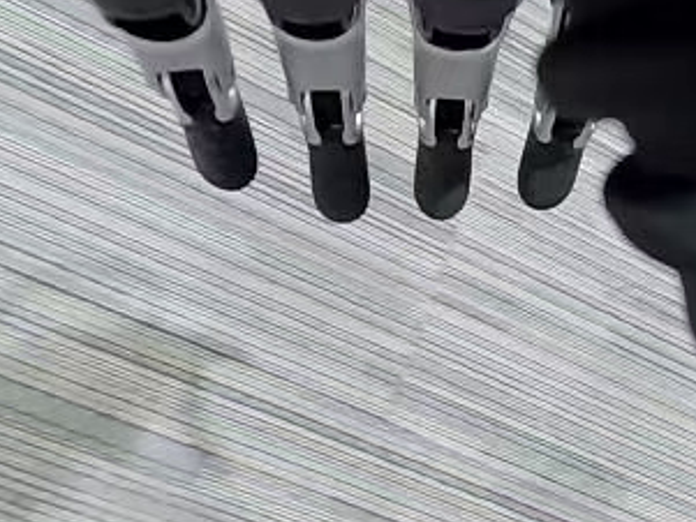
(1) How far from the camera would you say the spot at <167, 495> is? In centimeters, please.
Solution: Approximately 52.5cm.
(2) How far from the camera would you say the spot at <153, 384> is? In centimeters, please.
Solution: Approximately 54.5cm.
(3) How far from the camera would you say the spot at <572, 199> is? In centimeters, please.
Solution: Approximately 64.5cm.
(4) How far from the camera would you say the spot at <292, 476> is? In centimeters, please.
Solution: Approximately 54.2cm.
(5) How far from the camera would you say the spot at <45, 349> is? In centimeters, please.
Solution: Approximately 54.0cm.
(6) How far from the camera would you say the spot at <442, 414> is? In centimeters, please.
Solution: Approximately 57.2cm.
